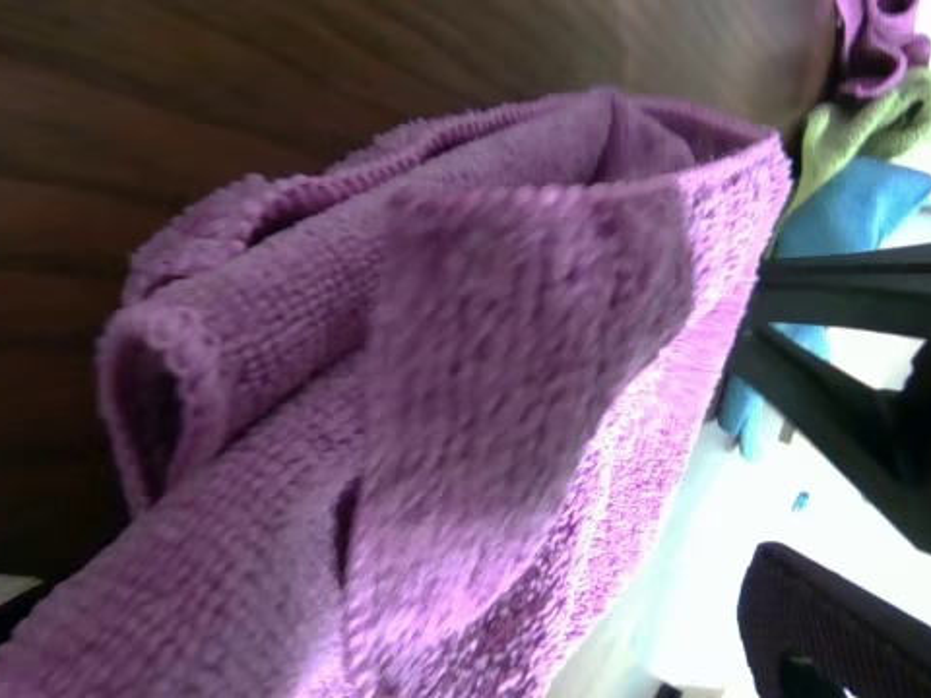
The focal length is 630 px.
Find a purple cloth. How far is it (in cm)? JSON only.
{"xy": [883, 45], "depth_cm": 39.8}
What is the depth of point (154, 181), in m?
0.08
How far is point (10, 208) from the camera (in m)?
0.07
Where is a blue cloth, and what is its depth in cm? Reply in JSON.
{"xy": [854, 212], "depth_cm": 39.3}
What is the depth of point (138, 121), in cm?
7.7
